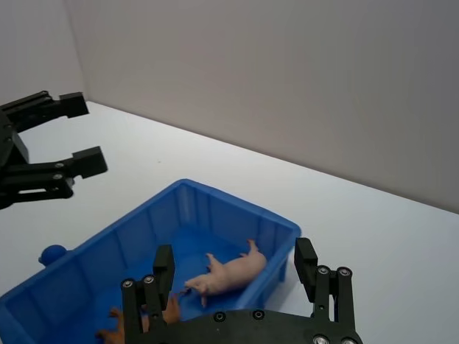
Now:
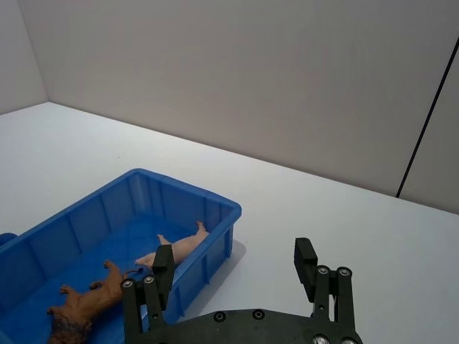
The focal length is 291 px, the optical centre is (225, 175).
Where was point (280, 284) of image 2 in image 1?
hidden
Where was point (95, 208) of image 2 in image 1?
[142, 222]
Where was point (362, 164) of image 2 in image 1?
[431, 179]
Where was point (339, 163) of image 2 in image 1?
[401, 176]
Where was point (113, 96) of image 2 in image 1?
[154, 97]
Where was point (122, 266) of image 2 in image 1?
hidden
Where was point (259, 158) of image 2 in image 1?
[308, 166]
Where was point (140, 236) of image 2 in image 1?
[186, 252]
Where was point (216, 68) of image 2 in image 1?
[266, 70]
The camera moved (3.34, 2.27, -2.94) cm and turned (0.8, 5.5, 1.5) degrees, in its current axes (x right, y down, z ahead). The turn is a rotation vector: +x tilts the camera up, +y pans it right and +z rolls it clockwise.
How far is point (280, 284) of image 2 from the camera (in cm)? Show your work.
Same point in image 1: hidden, so can't triangulate
Depth by eye ≈ 33.9 cm
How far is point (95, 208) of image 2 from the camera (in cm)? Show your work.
Same point in image 1: (142, 222)
Lens distortion: small
Without the rotation = (142, 222) rotated by (-0.8, -5.5, -1.5) degrees = (112, 230)
Parallax in y = 230 − 208 = 22 px
Pixels from centre = 230 − 175 = 55 px
Depth = (focal length × move down − pixels from centre × move ahead) ÷ parallax = (291 × 2.27 − 55 × (-2.94)) ÷ 22 = (660.57 − (-161.7)) ÷ 22 = 822.27 ÷ 22 = 37.4 cm
